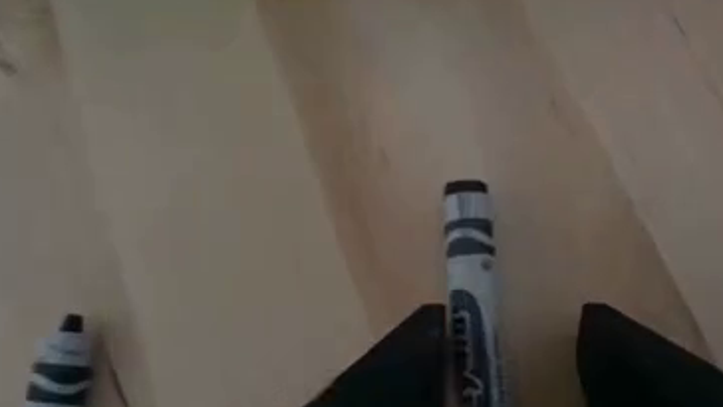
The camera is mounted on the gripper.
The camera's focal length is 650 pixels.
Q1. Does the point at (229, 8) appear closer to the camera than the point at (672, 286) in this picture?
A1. No.

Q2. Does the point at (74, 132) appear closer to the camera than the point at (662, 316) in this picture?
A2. No.

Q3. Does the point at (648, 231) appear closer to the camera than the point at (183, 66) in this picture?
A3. Yes.

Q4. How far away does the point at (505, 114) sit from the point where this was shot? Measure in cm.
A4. 10.9 centimeters.

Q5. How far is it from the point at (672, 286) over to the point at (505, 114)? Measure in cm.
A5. 4.0 centimeters.

